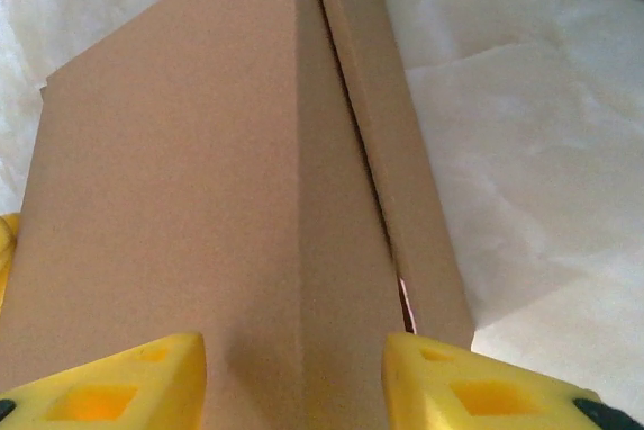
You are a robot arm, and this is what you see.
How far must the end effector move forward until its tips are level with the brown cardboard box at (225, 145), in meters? 0.040 meters.
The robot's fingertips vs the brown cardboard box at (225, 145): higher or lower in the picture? Lower.
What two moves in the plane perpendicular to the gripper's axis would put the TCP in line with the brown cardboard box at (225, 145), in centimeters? Left by 1.8 centimeters / up by 3.2 centimeters.
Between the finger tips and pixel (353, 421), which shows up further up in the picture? The finger tips.
